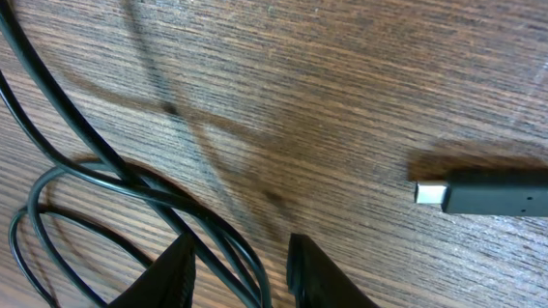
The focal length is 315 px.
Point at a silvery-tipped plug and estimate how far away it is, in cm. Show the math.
Pixel: (491, 193)
Endpoints: (486, 168), (486, 214)
Span in pixels = 214 - 168 = 46 px
True span ≈ 1.1 cm
Distance = focal length · true span / span in pixels = 315 · 1.1 / 46 = 7.5 cm
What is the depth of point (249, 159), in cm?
9.9
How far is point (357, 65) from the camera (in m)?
0.08
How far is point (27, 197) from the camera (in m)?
0.15
